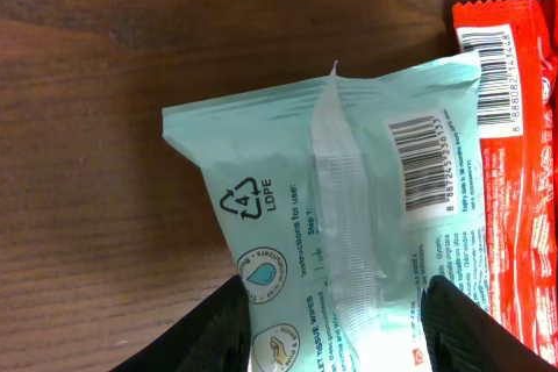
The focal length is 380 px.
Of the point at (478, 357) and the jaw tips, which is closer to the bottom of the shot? the point at (478, 357)
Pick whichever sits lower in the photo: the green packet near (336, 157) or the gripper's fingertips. the gripper's fingertips
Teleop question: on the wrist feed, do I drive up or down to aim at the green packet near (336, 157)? up
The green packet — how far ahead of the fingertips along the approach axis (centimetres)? 1.2 centimeters
